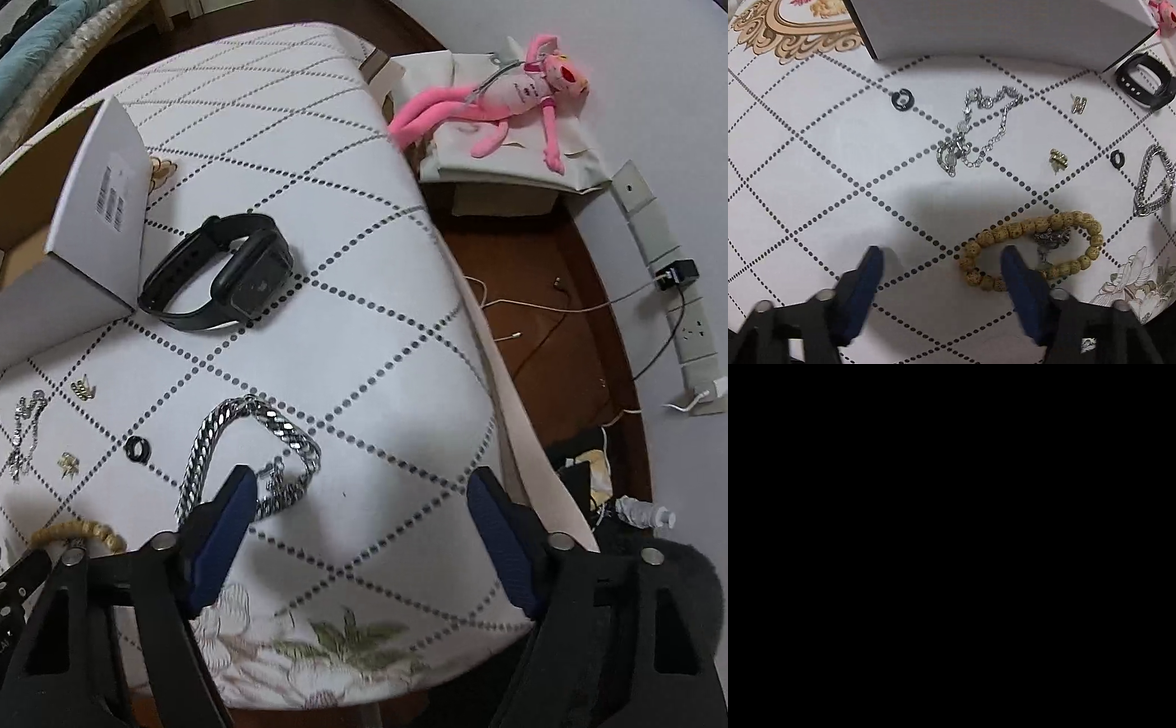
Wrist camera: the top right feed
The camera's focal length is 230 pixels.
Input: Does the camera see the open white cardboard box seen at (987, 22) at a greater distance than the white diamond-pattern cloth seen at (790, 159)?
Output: no
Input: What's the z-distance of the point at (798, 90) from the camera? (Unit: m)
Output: About 0.130 m.
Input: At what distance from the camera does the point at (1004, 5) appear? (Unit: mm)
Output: The camera is 88 mm from the point at (1004, 5).
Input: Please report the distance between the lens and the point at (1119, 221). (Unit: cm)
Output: Approximately 13.5 cm.
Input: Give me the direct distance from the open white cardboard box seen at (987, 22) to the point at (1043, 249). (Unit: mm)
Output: My estimate is 138 mm.
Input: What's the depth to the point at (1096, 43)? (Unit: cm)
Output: I'd estimate 10.7 cm.
